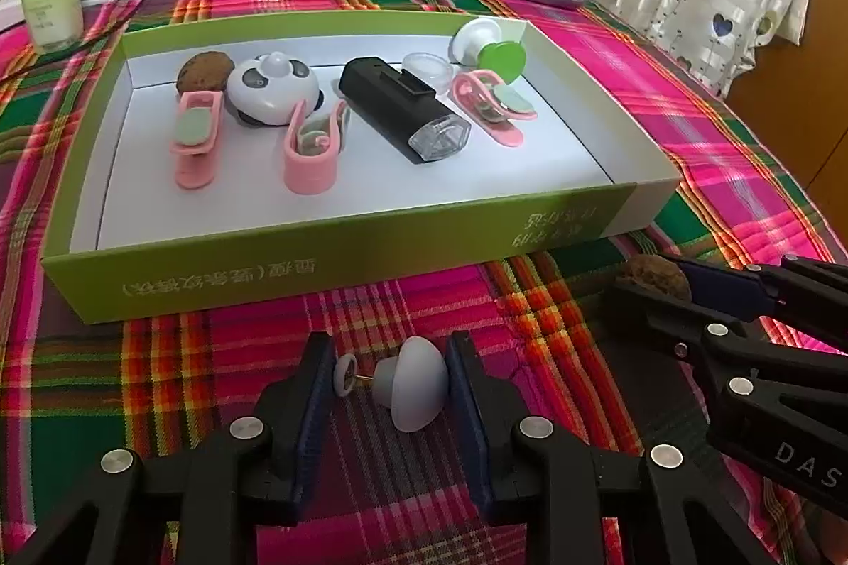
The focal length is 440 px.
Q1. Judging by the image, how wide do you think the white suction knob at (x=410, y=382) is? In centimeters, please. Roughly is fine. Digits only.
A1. 2

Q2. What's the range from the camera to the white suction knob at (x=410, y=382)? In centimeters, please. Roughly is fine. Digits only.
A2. 10

